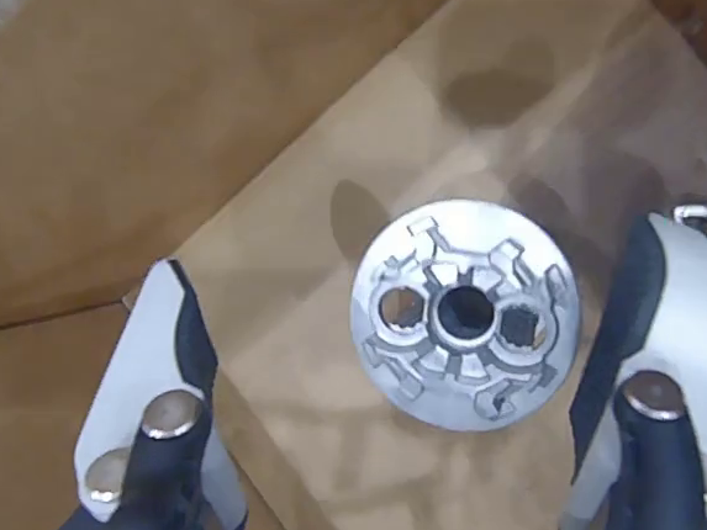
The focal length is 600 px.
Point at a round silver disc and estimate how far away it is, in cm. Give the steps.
Location: (465, 313)
Edges: (465, 200), (465, 430)
Apparent size = 430 - 200 = 230 px
Actual size ≈ 6.0 cm
Distance = focal length · actual size / apparent size = 600 · 6.0 / 230 = 15.7 cm
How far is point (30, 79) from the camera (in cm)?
10.8
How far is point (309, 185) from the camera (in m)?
0.221
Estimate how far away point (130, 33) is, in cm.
11.5
